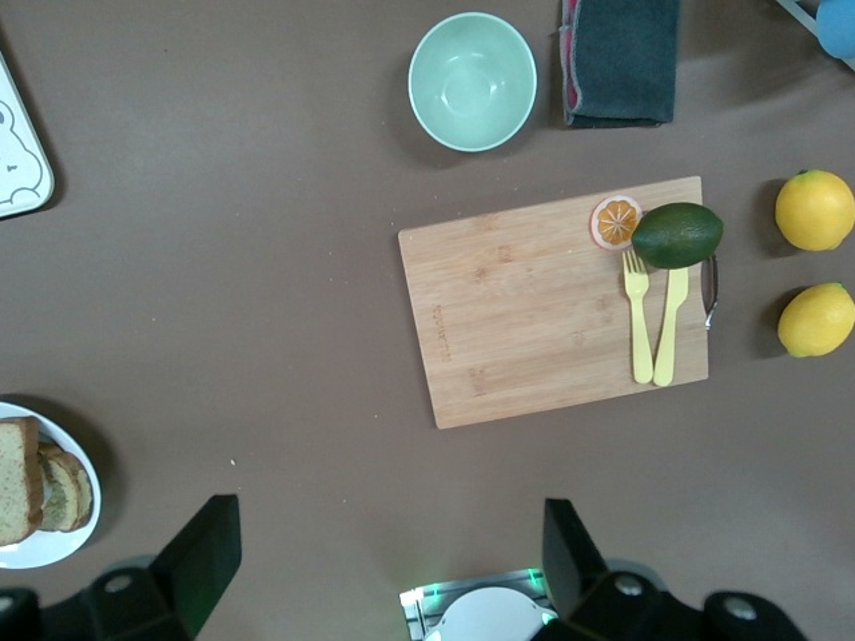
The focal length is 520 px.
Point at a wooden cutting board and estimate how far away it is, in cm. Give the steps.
Position in the image: (521, 306)
Edges: (548, 203), (586, 403)
Size in the image = √((586 - 548)² + (403 - 203)²) = 204 px
Actual size ≈ 24.0 cm
Distance from the camera = focal length · actual size / size in the image = 520 · 24.0 / 204 = 61.2 cm
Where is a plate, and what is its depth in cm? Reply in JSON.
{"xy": [43, 548], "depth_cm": 64.0}
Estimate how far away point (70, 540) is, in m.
0.630
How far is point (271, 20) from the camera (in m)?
0.512
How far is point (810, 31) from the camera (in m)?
0.526
